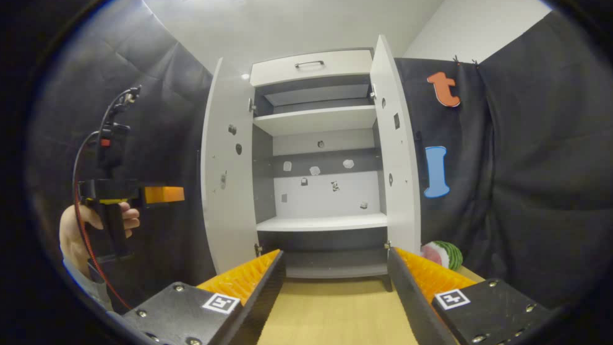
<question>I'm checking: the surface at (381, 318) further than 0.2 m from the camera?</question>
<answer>yes</answer>
